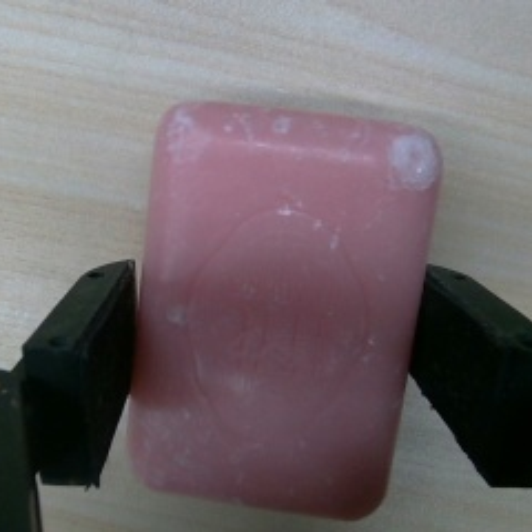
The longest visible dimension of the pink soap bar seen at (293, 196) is 3 in.
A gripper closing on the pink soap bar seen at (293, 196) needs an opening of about 2 in.
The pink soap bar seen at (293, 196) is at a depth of 3 in.
